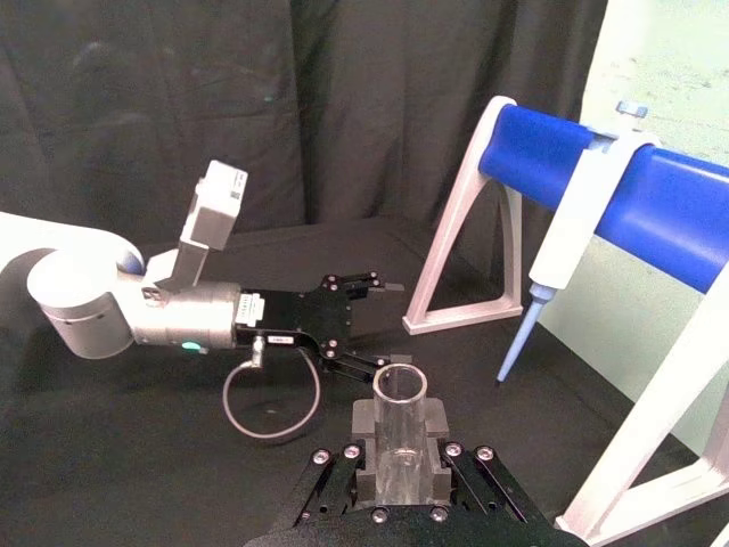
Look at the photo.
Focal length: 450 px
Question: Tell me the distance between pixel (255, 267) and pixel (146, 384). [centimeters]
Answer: Roughly 26.8 centimeters

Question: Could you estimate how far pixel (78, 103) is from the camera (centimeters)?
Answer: Roughly 61.8 centimeters

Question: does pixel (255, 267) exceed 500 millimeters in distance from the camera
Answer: Yes

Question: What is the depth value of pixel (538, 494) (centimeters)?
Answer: Roughly 37.5 centimeters

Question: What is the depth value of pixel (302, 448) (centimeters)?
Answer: Roughly 40.2 centimeters

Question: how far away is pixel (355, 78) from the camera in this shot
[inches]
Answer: Roughly 28.2 inches

